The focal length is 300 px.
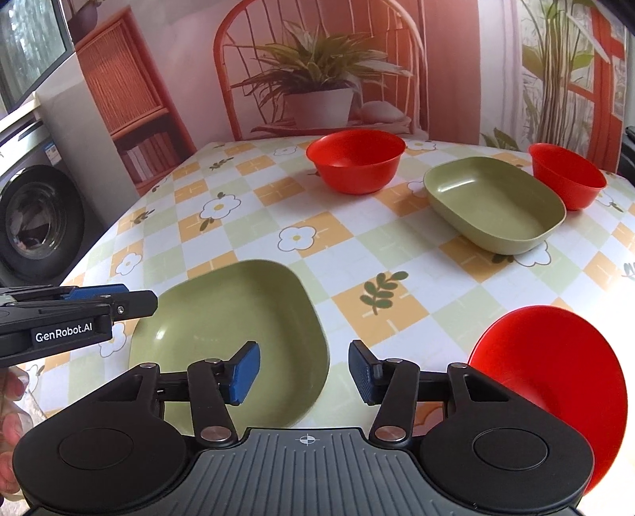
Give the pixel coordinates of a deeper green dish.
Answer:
(491, 202)

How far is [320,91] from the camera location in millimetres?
520

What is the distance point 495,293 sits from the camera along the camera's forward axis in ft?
0.692

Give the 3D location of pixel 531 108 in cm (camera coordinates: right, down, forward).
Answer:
(46.6, -34.7, 39.8)

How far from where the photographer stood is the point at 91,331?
0.406ft

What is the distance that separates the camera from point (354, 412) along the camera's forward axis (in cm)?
17.5

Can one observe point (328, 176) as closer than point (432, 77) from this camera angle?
Yes

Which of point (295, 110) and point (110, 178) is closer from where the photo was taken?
point (295, 110)

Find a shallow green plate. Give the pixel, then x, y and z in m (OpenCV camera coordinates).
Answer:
(227, 330), at (-0.056, 0.038, 0.207)

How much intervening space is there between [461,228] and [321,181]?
200 mm

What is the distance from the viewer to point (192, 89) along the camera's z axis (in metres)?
0.529

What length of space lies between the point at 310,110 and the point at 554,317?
58.6 cm

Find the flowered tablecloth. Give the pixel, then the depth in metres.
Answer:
[344,254], 0.276 metres

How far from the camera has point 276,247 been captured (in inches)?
11.90

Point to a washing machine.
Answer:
[36, 223]

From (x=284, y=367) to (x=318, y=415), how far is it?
0.038 m

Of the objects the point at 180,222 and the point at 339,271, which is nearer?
the point at 339,271

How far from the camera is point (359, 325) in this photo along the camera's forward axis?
0.221 meters

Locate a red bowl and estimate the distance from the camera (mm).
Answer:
(355, 158), 374 mm

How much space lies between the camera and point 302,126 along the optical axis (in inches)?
23.20

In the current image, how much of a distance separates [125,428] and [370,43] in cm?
61.5

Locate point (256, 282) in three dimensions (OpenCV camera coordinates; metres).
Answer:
(-0.035, 0.004, 0.215)
